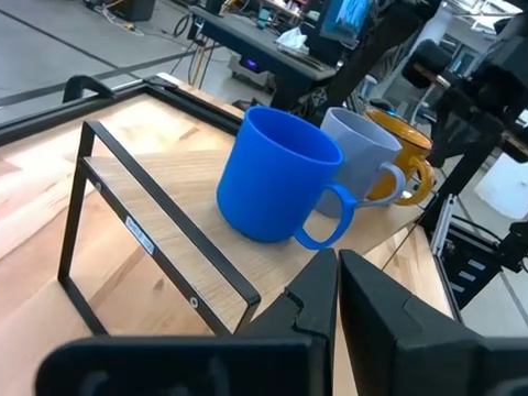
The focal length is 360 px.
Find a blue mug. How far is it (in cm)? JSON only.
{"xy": [286, 158], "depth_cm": 25.7}
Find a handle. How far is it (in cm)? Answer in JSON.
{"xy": [348, 199], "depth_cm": 26.7}
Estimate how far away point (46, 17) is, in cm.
357.6
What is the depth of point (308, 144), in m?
0.320
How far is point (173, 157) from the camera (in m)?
0.356
